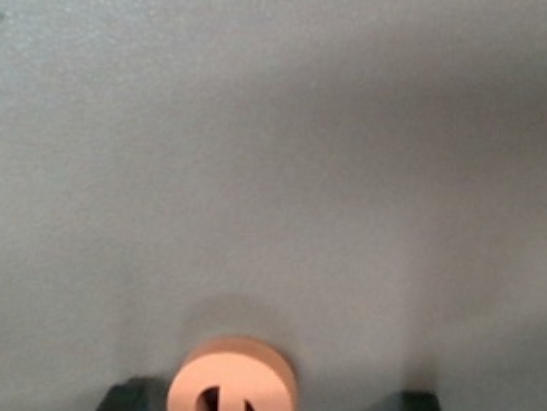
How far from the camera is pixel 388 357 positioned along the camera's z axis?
153 mm

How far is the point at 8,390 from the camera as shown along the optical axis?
16.7 cm

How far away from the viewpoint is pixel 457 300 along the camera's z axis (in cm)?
14.8

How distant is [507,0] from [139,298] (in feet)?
0.31

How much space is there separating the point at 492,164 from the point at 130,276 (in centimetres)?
7.6

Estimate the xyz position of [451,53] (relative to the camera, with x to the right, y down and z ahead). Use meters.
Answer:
(0.033, -0.028, 0.136)

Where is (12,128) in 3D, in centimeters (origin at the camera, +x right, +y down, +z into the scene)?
(-5.2, -1.6, 15.2)

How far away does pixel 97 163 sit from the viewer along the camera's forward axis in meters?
0.15

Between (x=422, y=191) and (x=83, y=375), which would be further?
(x=83, y=375)

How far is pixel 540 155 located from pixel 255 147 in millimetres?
55

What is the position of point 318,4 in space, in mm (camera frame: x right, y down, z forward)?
(9, -37, 137)

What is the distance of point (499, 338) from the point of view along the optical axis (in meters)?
0.15

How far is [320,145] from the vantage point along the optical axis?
0.14m

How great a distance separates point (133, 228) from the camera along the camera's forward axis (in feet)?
0.50

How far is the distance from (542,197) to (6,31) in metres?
0.11

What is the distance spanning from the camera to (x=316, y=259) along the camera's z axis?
150mm

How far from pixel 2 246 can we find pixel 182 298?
39 millimetres

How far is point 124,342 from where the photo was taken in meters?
0.16

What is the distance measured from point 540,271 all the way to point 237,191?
0.06 metres
